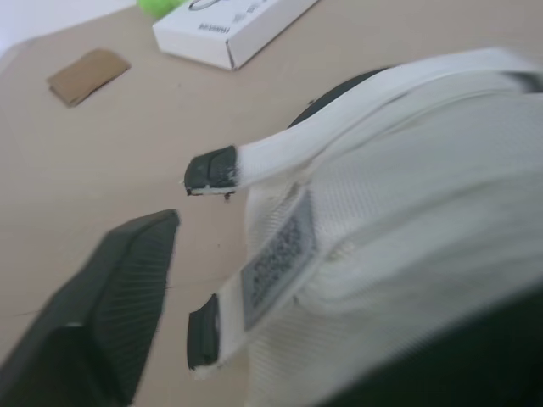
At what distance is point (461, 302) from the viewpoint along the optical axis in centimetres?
6.6

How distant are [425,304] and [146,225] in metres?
0.066

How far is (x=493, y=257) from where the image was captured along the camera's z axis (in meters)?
0.071

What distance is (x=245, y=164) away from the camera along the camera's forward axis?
0.357 feet

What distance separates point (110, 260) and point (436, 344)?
0.065 meters

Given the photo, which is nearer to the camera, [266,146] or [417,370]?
[417,370]

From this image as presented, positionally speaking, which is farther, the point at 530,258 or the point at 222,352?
the point at 222,352

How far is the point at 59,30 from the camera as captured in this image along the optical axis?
19.22 inches

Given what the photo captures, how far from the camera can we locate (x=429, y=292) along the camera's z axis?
0.071m

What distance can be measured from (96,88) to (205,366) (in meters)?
0.314

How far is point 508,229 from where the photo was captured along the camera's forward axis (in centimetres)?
7.3

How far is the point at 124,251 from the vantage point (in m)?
0.069

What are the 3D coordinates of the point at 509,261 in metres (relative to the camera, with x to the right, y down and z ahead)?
(0.049, 0.013, 0.069)

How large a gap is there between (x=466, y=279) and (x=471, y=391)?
0.073ft

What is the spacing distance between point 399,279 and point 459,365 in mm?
21

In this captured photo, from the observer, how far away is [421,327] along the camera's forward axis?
0.220 feet

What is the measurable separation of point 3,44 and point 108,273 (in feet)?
2.041

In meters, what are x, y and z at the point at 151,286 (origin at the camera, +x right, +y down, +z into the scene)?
(-0.029, 0.020, 0.077)

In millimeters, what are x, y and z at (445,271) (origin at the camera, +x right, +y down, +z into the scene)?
(37, 15, 72)

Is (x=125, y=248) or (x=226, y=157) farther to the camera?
(x=226, y=157)

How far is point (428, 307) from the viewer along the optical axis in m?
0.069
